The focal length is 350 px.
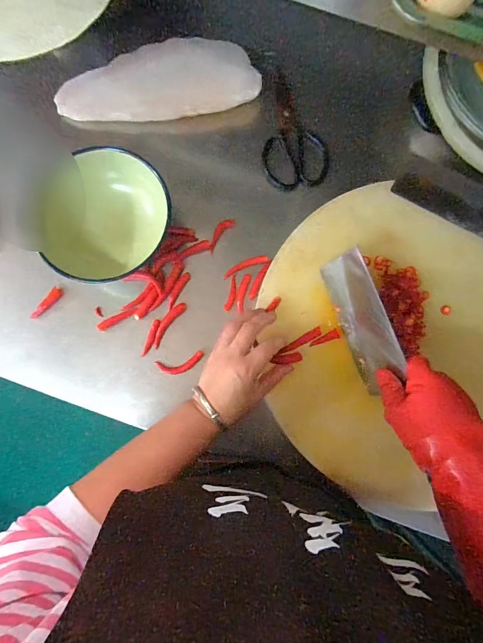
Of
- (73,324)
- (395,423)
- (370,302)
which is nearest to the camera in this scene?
(395,423)

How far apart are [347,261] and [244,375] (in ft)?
0.578

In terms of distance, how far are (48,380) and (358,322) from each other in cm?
43.5

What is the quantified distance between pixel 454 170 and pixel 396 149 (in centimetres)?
8.6

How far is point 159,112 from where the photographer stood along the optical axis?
1.808ft

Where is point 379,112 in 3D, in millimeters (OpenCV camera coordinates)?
(202, -308, 513)

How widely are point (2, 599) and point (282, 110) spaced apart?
0.643 metres

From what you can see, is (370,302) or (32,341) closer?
(370,302)

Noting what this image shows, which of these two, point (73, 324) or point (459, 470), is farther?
point (73, 324)

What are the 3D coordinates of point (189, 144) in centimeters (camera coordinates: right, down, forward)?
(-8.5, -29.3, 57.7)

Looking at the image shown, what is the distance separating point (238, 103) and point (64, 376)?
49.5 cm

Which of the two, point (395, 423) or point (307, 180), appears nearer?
point (395, 423)

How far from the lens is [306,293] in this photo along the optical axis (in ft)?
1.497

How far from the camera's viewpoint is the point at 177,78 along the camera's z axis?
55.3 centimetres

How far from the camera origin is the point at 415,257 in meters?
0.473

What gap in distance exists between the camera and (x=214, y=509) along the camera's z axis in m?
0.236

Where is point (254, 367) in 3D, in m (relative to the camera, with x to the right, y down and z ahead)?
(0.014, 0.051, 0.384)

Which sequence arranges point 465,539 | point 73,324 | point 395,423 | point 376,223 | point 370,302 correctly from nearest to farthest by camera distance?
point 465,539 < point 395,423 < point 370,302 < point 376,223 < point 73,324

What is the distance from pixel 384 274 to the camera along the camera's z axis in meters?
0.450

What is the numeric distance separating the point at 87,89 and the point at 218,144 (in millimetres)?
215

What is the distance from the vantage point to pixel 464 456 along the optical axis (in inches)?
12.06

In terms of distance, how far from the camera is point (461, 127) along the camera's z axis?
1.539ft

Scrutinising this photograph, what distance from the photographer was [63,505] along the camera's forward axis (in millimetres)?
320
